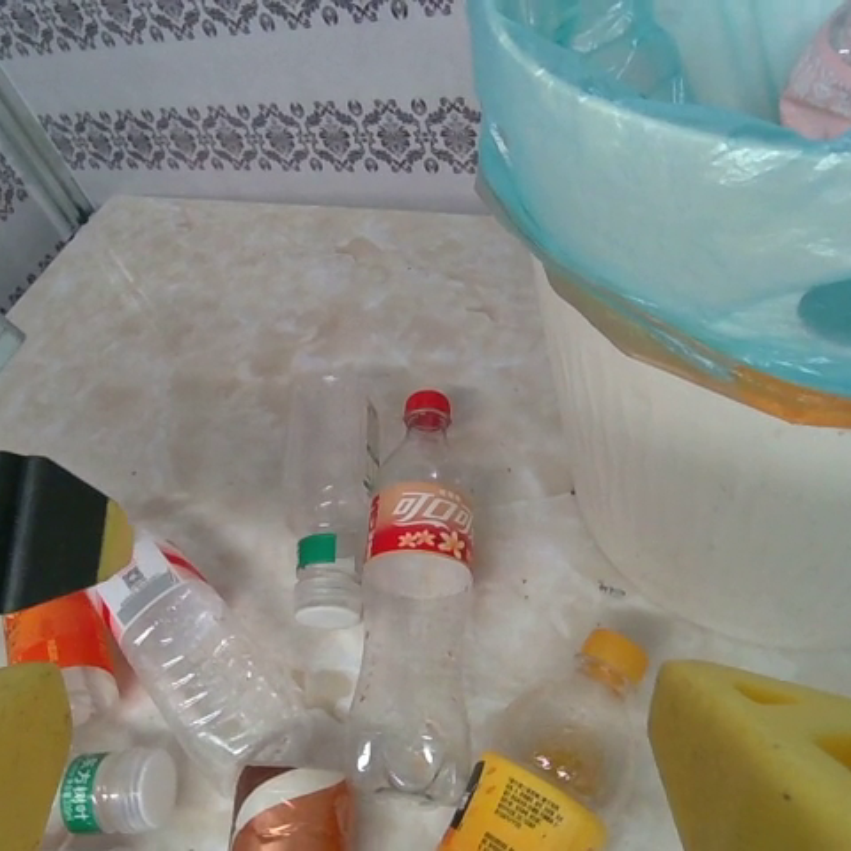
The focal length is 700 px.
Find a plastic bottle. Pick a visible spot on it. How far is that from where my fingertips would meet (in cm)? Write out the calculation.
Where the fingertips would meet: at (359, 696), depth: about 9.3 cm
Plastic bottle: at (550, 784), depth: about 29.4 cm
Forward = object depth - fingertip depth = 29.4 - 9.3 = 20.1 cm
Right of the fingertips: about 8.2 cm
Down from the fingertips: about 11.4 cm
Total distance = sqrt(forward^2 + right^2 + down^2) = sqrt(20.1^2 + 8.2^2 + 11.4^2) = 24.5 cm
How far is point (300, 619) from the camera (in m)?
0.412
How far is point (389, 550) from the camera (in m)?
0.383
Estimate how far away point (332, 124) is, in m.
0.621
